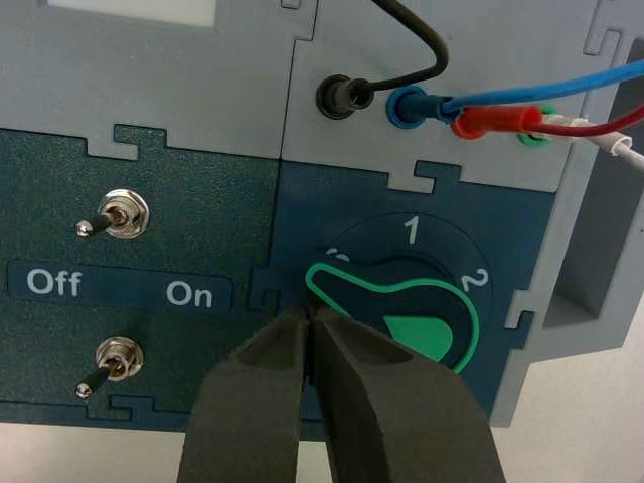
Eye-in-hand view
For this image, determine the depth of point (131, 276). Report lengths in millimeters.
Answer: 141
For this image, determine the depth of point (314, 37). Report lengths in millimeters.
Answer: 131
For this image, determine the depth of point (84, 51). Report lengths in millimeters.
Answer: 121
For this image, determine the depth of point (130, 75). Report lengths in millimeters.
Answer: 125
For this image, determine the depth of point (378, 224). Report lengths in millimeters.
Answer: 151
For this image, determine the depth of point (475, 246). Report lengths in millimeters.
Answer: 159
